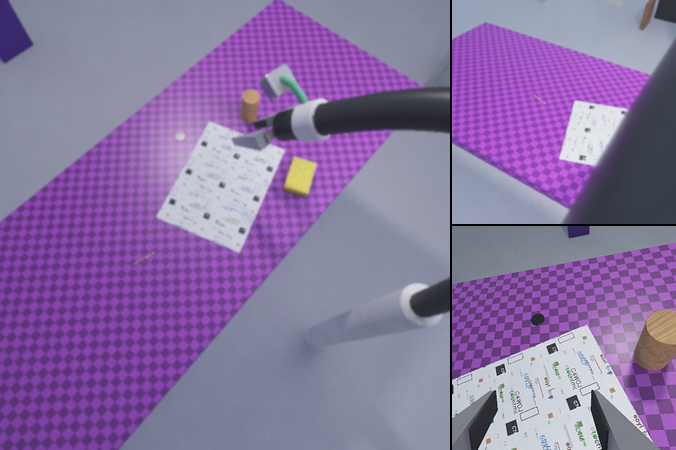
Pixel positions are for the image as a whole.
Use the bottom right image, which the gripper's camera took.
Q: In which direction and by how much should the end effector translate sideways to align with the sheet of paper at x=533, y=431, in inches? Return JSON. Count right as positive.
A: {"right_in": -0.8}
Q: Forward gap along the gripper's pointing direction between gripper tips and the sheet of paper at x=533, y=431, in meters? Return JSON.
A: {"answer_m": 0.084}
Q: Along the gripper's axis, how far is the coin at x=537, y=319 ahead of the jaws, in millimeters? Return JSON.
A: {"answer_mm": 206}
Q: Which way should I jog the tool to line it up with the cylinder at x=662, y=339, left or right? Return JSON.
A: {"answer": "right"}
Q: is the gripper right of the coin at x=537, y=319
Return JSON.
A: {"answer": true}
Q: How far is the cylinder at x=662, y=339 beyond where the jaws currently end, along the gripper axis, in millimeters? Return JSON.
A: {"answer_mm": 65}
